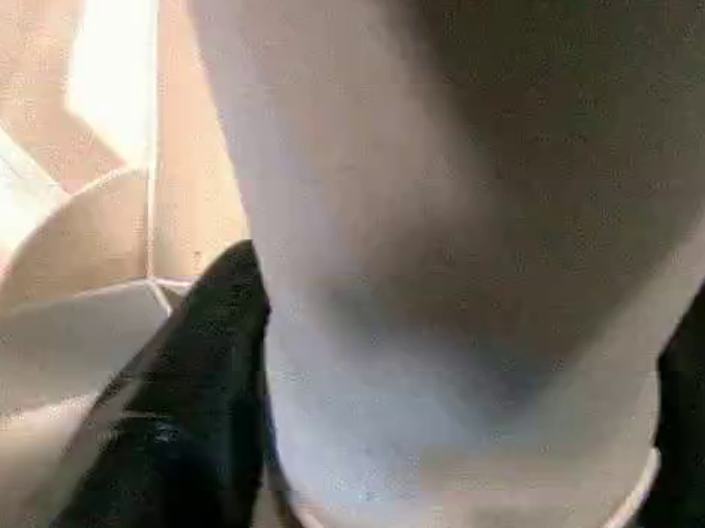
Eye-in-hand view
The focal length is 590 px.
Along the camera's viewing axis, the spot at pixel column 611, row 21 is 36 mm out.
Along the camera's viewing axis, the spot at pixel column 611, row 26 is 37 mm out.
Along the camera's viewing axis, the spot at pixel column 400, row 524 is 79 mm out.
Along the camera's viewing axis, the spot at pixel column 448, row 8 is 38 mm out.
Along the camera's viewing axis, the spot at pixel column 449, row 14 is 38 mm out.
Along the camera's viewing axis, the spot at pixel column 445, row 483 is 72 mm out.
